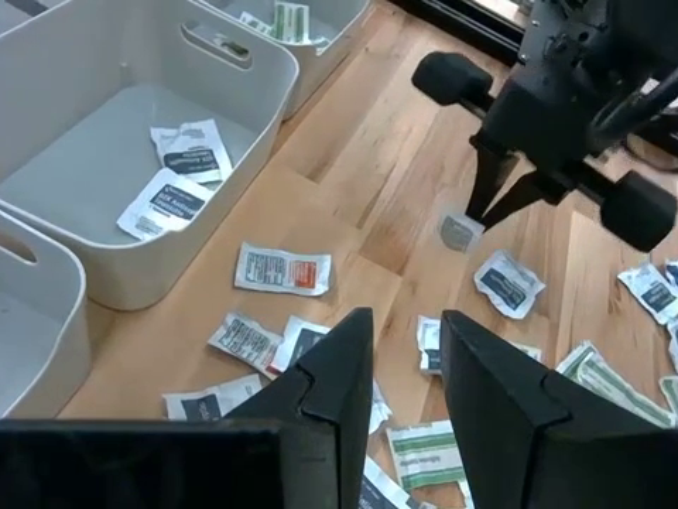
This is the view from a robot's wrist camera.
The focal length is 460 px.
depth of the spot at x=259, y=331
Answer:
0.286 m
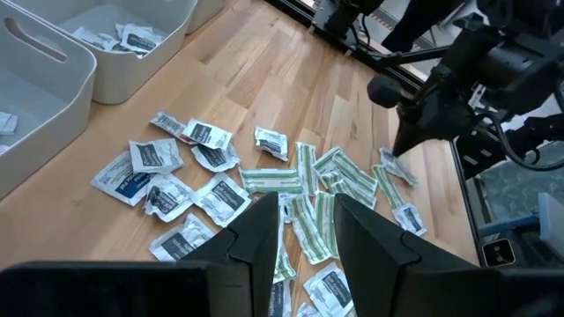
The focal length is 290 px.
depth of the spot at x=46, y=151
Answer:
0.248 m
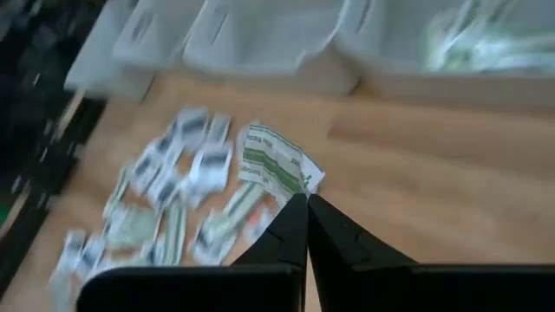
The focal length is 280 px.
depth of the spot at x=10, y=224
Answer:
0.593 m
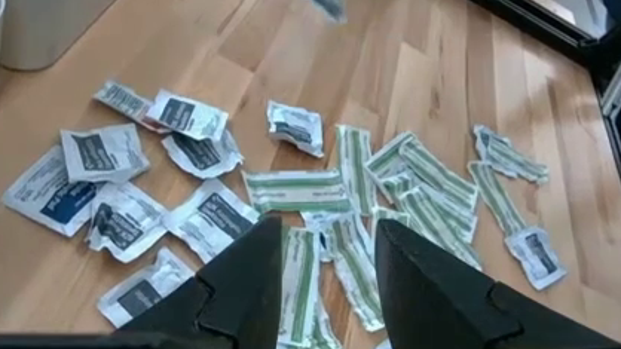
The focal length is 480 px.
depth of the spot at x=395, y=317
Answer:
0.094 m
